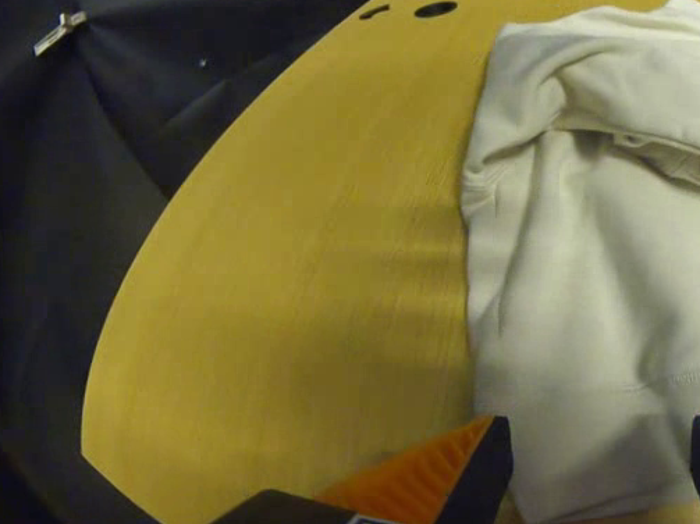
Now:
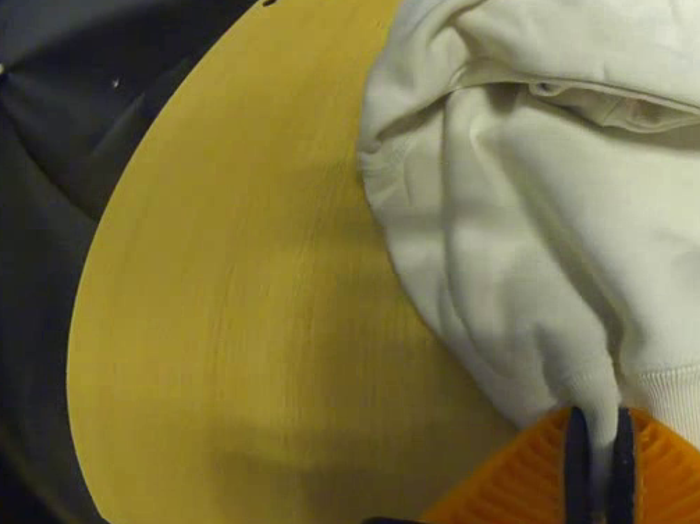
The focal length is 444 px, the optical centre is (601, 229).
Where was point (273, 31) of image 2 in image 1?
[366, 46]
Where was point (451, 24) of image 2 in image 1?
[556, 74]
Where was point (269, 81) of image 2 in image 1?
[361, 90]
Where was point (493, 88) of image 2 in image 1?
[581, 134]
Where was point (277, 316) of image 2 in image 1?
[353, 292]
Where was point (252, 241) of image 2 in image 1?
[337, 226]
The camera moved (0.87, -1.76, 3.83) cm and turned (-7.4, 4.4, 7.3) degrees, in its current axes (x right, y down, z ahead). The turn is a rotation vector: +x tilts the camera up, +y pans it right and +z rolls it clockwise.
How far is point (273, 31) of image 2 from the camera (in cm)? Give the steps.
Same point in image 1: (366, 46)
Lens distortion: too large to triangulate
Estimated depth ≈ 32.3 cm
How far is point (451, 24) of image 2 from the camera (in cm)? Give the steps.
Same point in image 1: (556, 74)
Lens distortion: too large to triangulate
Estimated depth ≈ 17.7 cm
